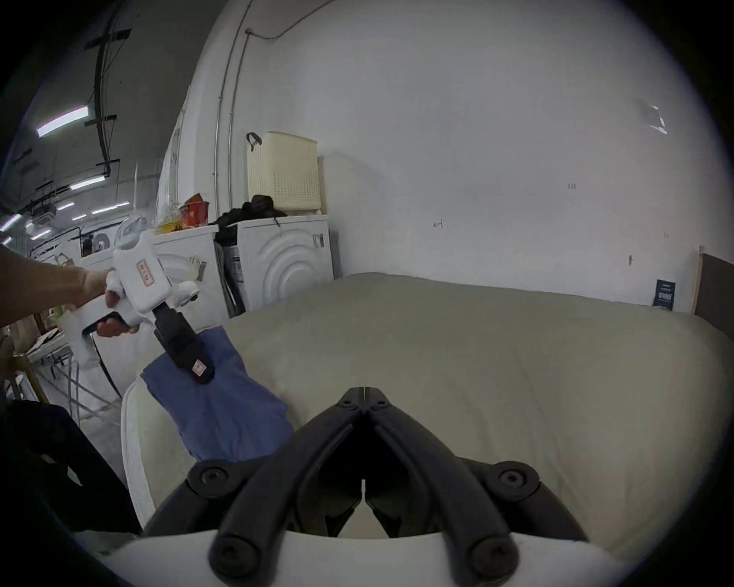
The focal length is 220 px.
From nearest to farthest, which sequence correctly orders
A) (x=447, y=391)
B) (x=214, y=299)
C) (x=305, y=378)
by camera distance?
(x=447, y=391), (x=305, y=378), (x=214, y=299)

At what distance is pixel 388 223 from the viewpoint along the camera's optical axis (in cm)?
111.8

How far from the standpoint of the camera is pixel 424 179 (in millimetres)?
940

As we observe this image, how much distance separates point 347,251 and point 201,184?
1.26 m

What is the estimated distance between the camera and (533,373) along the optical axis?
0.966 ft

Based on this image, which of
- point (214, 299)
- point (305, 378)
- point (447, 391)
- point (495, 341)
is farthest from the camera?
point (214, 299)

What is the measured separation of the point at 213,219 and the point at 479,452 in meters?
1.89

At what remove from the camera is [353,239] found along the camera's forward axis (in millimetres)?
1274

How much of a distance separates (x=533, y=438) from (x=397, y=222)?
3.508ft

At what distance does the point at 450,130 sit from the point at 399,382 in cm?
108.0

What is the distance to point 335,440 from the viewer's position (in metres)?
0.06

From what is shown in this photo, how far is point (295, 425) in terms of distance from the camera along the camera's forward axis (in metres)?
0.26

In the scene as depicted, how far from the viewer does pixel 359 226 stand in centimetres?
122.4

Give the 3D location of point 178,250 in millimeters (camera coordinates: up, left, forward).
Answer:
(152, 652, 554)

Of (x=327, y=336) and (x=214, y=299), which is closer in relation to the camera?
(x=327, y=336)

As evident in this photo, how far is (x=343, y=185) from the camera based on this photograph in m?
1.20

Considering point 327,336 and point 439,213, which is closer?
point 327,336

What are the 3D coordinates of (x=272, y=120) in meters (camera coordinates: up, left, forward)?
(1.481, 0.809, 1.341)

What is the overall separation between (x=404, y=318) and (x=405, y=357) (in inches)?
7.49

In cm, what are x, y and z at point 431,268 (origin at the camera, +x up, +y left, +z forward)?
(13.0, -32.0, 105.2)

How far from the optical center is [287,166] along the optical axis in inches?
38.77

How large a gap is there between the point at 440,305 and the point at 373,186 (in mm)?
788
